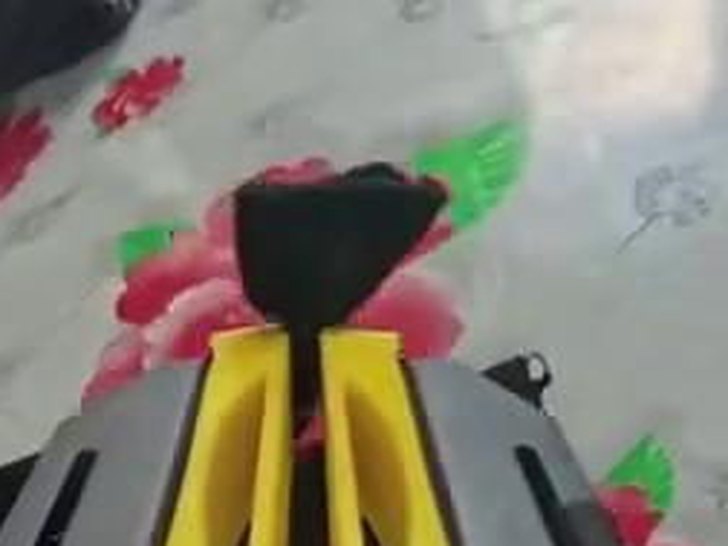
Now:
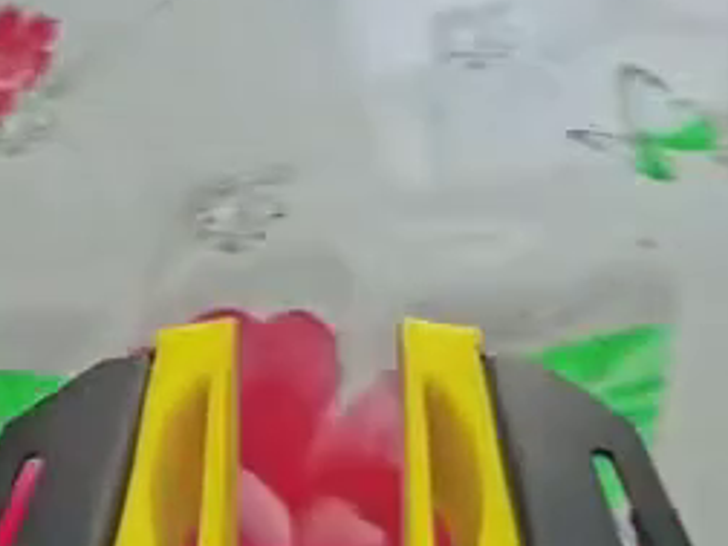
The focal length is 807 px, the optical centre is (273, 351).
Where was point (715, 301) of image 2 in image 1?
[560, 100]
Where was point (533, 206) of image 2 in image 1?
[448, 82]
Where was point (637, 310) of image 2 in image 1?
[508, 115]
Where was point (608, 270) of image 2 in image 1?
[491, 100]
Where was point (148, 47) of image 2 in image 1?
[237, 61]
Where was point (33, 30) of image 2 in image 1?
[171, 68]
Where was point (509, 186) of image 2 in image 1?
[435, 76]
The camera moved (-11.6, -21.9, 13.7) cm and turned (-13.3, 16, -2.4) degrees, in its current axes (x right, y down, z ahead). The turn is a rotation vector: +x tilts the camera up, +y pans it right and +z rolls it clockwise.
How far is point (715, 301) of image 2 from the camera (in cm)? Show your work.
Match in image 1: (560, 100)
Lens distortion: too large to triangulate
Depth ≈ 27.9 cm
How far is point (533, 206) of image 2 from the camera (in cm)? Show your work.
Match in image 1: (448, 82)
Lens distortion: too large to triangulate
Depth ≈ 30.9 cm
